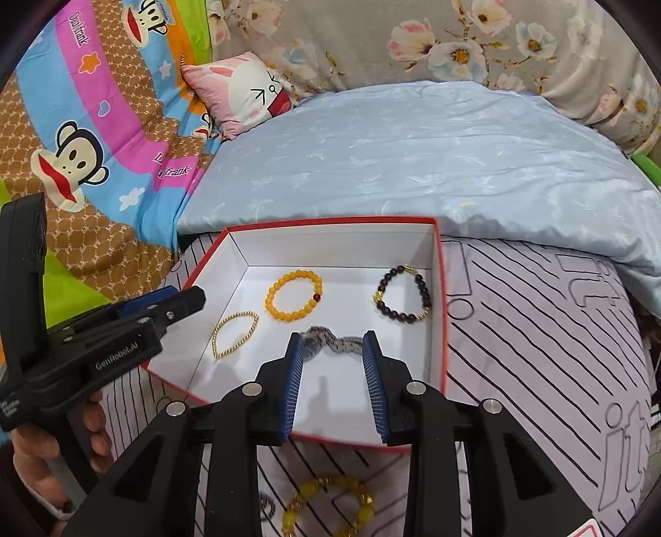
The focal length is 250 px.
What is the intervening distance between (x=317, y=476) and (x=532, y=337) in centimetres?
21.2

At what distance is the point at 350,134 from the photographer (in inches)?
18.77

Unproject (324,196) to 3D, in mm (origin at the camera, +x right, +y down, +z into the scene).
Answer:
(-9, -107, 325)

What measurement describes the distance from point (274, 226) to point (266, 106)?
75.4cm

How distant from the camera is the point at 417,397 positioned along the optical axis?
0.07 m

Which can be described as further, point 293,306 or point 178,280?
point 178,280

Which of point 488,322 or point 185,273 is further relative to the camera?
point 185,273

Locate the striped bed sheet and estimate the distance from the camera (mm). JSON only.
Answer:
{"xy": [537, 351], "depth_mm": 162}

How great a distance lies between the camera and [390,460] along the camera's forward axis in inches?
5.75

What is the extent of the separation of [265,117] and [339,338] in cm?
85.3

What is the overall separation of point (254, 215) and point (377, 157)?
214 millimetres

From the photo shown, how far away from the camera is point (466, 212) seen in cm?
24.8

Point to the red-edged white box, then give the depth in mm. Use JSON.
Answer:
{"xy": [331, 238], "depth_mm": 256}

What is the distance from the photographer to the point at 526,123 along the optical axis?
1.458ft

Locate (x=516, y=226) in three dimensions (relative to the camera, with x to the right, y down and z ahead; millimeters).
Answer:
(208, -58, 229)

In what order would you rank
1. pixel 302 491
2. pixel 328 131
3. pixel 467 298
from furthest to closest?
pixel 328 131 → pixel 467 298 → pixel 302 491

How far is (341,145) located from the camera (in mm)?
441

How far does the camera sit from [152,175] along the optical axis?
0.43m

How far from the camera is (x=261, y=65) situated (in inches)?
28.11
